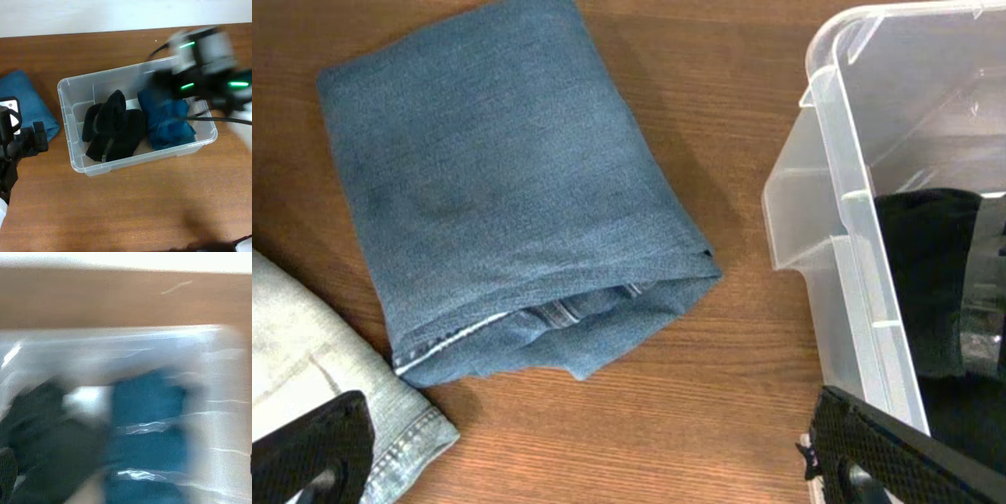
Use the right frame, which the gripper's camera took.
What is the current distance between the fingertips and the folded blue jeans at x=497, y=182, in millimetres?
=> Distance is 200 mm.
